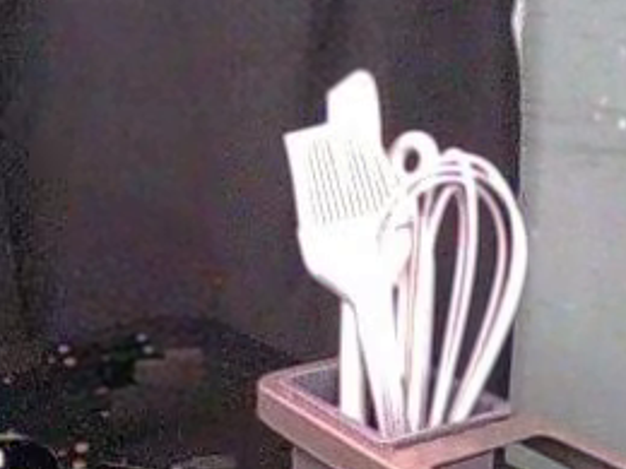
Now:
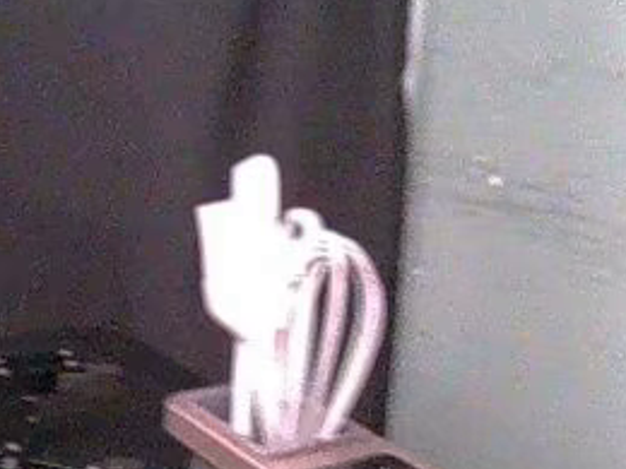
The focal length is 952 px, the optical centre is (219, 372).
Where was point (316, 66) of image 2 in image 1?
[409, 15]
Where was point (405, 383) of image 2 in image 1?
[527, 361]
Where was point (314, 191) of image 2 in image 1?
hidden
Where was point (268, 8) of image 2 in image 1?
out of view
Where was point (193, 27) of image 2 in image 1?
out of view
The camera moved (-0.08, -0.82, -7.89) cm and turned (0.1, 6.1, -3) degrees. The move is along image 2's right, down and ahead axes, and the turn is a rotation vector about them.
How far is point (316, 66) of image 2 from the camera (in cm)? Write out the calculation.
Match in image 1: (409, 15)
Lens distortion: small
Without the rotation = (409, 15) rotated by (-0.1, -6.1, 3) degrees = (323, 30)
Disparity in y = 30 - 66 = -36 px
Pixels from centre = 30 - 372 = -342 px
Depth = (focal length · move down - pixels from centre · move ahead) / disparity = (952 · (-0.82) - (-342) · (-7.89)) / (-36) = (-780.64 - 2698.38) / (-36) = -3479.02 / (-36) = 96.6 cm
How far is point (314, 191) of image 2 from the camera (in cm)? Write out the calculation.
Match in image 1: hidden, so can't triangulate
Depth by eye ≈ 102.1 cm
